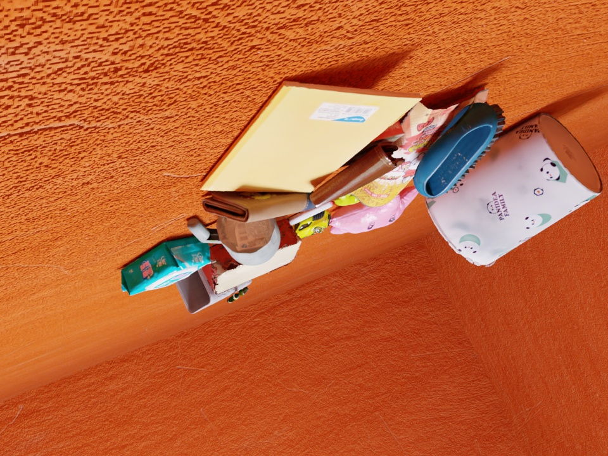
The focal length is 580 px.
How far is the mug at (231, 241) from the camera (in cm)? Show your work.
Opposite edges: (191, 232), (281, 235)
Actual size across the view ≈ 12.5 cm
Size in pixels = √((281 - 191)² + (235 - 232)²) = 90 px
Distance = focal length · actual size / size in pixels = 580 · 12.5 / 90 = 80.6 cm
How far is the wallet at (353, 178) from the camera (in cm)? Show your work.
Opposite edges: (309, 199), (391, 152)
Actual size across the view ≈ 11.5 cm
Size in pixels = √((391 - 309)² + (199 - 152)²) = 95 px
Distance = focal length · actual size / size in pixels = 580 · 11.5 / 95 = 70.2 cm
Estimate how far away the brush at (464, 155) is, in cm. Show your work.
Opposite edges: (495, 104), (421, 194)
Actual size across the view ≈ 14.4 cm
Size in pixels = √((495 - 421)² + (194 - 104)²) = 117 px
Distance = focal length · actual size / size in pixels = 580 · 14.4 / 117 = 71.4 cm
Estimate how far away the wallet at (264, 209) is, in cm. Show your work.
Opposite edges: (202, 205), (313, 207)
Actual size across the view ≈ 13.5 cm
Size in pixels = √((313 - 202)² + (207 - 205)²) = 111 px
Distance = focal length · actual size / size in pixels = 580 · 13.5 / 111 = 70.5 cm
